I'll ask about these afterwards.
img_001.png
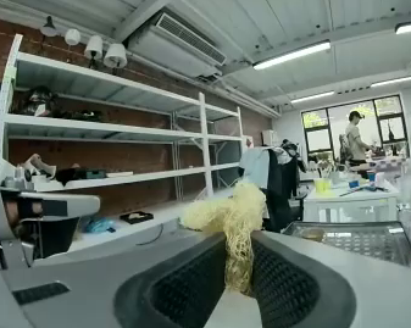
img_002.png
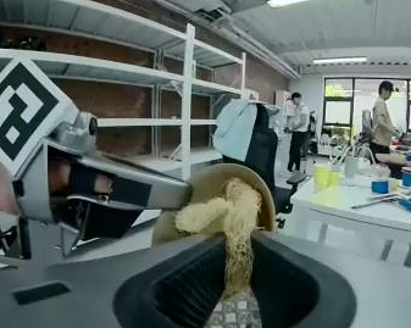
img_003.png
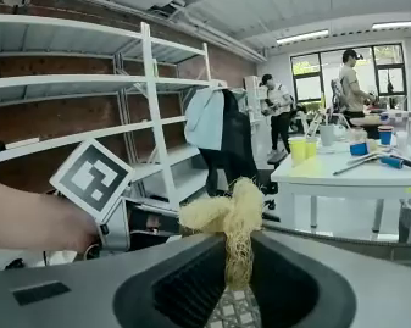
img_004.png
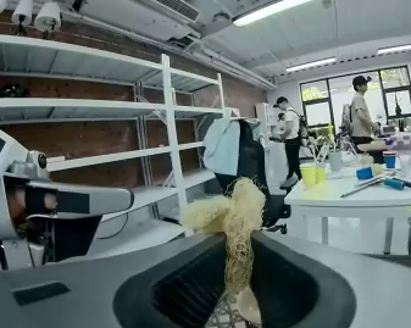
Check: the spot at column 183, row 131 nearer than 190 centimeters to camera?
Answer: No
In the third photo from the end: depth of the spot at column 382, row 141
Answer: Close to 168 centimeters.
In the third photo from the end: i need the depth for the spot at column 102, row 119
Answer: The camera is 128 centimeters from the spot at column 102, row 119.
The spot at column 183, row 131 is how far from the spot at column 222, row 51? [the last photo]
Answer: Somewhere around 211 centimeters.
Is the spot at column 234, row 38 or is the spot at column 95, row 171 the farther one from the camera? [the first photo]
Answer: I think the spot at column 234, row 38.
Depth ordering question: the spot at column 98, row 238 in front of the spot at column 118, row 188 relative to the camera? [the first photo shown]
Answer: Yes
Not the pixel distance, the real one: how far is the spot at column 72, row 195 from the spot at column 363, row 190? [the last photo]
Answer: I get 84 centimeters.
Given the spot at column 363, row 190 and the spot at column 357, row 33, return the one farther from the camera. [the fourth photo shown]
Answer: I think the spot at column 357, row 33.
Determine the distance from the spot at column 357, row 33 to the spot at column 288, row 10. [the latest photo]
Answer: I'd say 182 centimeters.
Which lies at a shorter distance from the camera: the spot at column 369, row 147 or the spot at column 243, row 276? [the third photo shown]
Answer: The closer one is the spot at column 243, row 276.
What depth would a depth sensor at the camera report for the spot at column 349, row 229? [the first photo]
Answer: 77 centimeters, roughly.
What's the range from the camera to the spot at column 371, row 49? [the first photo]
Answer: Estimated at 214 centimeters.
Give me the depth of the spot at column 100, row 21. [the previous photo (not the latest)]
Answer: It's 170 centimeters away.
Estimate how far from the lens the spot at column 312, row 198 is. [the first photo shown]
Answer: The depth is 111 centimeters.
